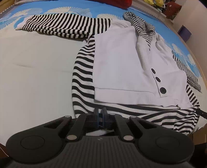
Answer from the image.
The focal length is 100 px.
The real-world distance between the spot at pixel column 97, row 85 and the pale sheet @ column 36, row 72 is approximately 154 mm.
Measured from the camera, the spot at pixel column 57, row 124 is 81 mm away.
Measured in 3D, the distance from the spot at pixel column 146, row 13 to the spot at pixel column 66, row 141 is 1424 mm.
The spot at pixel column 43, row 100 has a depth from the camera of 172 mm.
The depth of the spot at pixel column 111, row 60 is 259 mm.
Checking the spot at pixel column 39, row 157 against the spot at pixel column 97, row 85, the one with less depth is the spot at pixel column 39, row 157.
